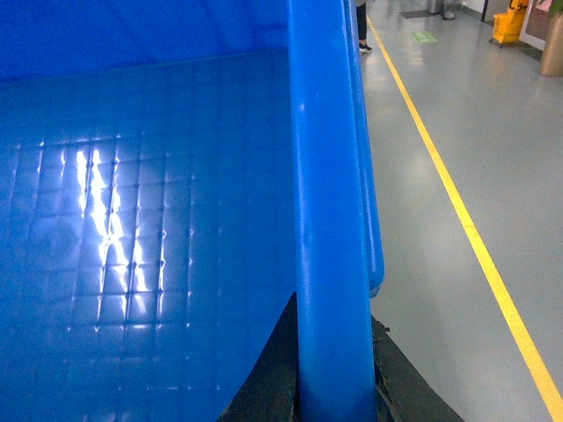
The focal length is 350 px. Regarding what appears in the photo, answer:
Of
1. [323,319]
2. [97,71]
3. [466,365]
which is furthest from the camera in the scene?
[466,365]

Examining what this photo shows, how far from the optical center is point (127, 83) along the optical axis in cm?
29.0

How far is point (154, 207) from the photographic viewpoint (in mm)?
263

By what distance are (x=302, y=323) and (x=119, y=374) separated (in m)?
0.21

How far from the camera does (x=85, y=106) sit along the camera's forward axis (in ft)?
0.96

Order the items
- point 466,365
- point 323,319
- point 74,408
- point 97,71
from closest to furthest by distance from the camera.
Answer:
point 323,319
point 74,408
point 97,71
point 466,365

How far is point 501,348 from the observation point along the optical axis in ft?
3.81

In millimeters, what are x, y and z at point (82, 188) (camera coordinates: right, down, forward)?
(-161, -24, 275)

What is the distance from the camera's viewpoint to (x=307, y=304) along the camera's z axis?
7.5 centimetres

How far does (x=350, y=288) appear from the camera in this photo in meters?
0.07

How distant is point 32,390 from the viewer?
23.6 centimetres

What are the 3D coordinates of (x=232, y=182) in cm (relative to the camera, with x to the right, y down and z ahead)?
(-4.0, -2.6, 25.8)

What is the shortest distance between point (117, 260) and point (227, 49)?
7.11 inches

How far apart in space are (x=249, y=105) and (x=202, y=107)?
3.8 cm

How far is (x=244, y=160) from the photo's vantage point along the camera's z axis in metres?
0.26

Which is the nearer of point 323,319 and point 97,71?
point 323,319

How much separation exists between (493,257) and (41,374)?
61.34 inches

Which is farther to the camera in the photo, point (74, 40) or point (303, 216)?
point (74, 40)

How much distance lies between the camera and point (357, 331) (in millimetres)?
72

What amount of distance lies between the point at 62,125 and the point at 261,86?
6.72 inches

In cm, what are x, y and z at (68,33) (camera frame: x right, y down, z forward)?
(-16.0, -13.5, 25.6)
